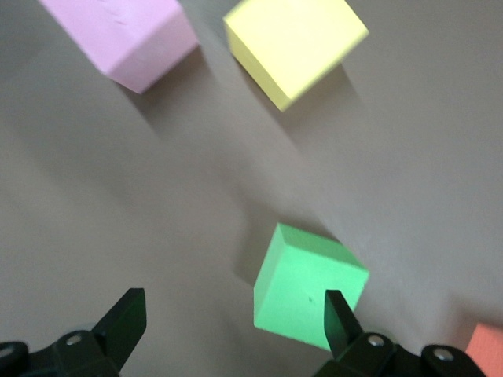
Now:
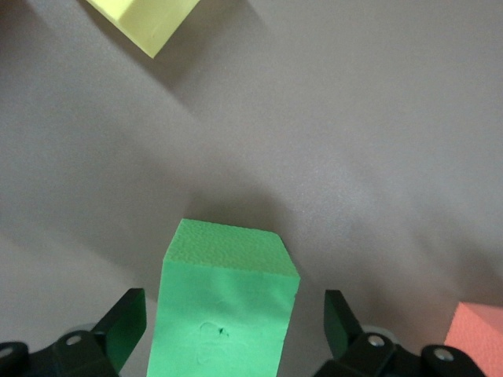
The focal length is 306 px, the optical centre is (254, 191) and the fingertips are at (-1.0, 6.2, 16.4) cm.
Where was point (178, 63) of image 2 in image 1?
[297, 117]
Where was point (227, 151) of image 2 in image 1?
[317, 182]
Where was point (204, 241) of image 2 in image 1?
[300, 238]
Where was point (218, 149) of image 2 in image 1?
[312, 180]
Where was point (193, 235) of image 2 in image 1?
[291, 233]
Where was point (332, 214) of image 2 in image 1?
[385, 238]
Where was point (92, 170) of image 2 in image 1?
[225, 179]
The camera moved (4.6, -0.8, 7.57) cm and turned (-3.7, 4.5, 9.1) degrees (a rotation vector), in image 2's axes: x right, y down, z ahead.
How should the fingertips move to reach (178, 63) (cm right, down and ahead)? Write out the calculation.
Match in image 1: (297, 117)
Lens distortion: small
Corrected for the turn = (297, 117) rotated by (3.7, -4.5, -9.1) degrees = (259, 92)
Disparity in x = 259 - 178 = 81 px
Pixels from centre = 259 - 254 = 5 px
Depth = (focal length · move right - pixels from centre · move ahead) / disparity = (306 · 4.6 - 5 · 7.57) / 81 = (1407.6 - 37.85) / 81 = 1369.75 / 81 = 16.9 cm
Right of the camera = (x - centre x) · depth / focal length = (178 - 254) · 16.9 / 306 = -4.2 cm
Down from the camera = (y - centre y) · depth / focal length = (63 - 191) · 16.9 / 306 = -7.1 cm
Offset = (right, down, depth) - fingertips = (-4.2, -7.1, 16.9) - (-1.0, 6.2, 16.4) = (-3.2, -13.3, 0.5) cm
Between the fingers? no
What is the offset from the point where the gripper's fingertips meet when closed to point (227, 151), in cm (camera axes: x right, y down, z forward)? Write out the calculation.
Match in image 1: (317, 182)
Lens distortion: small
Corrected for the turn = (317, 182) rotated by (3.7, -4.5, -9.1) degrees = (289, 155)
Disparity in x = 289 - 227 = 62 px
Pixels from centre = 289 - 254 = 35 px
Depth = (focal length · move right - pixels from centre · move ahead) / disparity = (306 · 4.6 - 35 · 7.57) / 62 = (1407.6 - 264.95) / 62 = 1142.65 / 62 = 18.4 cm
Right of the camera = (x - centre x) · depth / focal length = (227 - 254) · 18.4 / 306 = -1.6 cm
Down from the camera = (y - centre y) · depth / focal length = (151 - 191) · 18.4 / 306 = -2.4 cm
Offset = (right, down, depth) - fingertips = (-1.6, -2.4, 18.4) - (-1.0, 6.2, 16.4) = (-0.6, -8.6, 2.0) cm
Between the fingers? no
